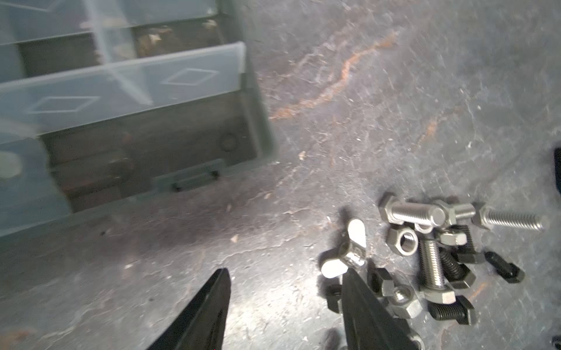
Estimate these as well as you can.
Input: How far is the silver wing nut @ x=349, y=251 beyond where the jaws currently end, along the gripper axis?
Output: Roughly 5.7cm.
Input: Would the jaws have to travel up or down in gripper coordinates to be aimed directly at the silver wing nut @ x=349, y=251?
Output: It's down.
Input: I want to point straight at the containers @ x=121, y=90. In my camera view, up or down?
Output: Direction: up.
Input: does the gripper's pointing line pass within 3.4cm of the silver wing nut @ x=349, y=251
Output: No.
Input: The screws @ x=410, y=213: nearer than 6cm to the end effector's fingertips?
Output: No.
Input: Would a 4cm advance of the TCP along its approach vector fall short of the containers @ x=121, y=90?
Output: Yes.
